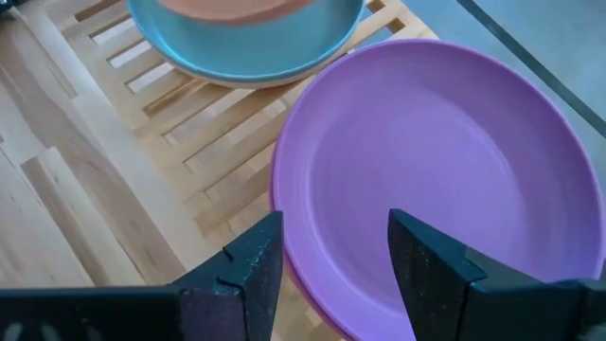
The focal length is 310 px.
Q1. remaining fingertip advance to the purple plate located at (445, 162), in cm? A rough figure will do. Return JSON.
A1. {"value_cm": 10}

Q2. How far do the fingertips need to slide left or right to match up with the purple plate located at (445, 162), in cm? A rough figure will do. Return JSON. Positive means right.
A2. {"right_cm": 8}

